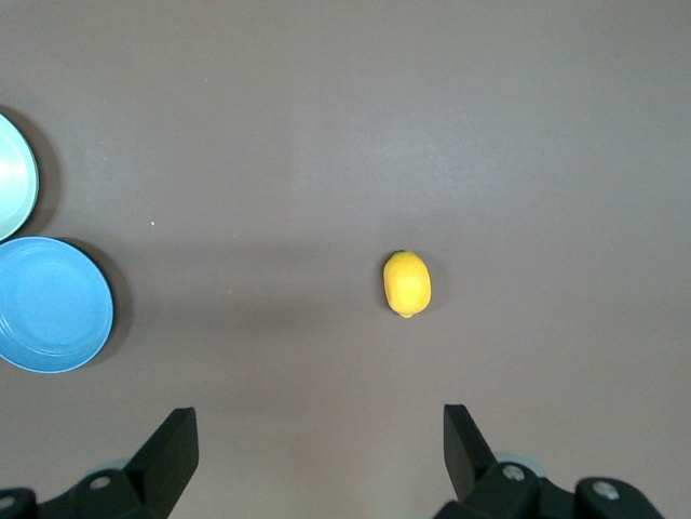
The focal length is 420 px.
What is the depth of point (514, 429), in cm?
63.5
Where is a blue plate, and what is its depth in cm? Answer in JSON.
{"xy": [56, 300], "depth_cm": 60.1}
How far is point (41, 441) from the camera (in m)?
0.646
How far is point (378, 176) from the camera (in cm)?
57.8
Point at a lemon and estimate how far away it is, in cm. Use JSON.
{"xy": [406, 276], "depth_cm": 53.5}
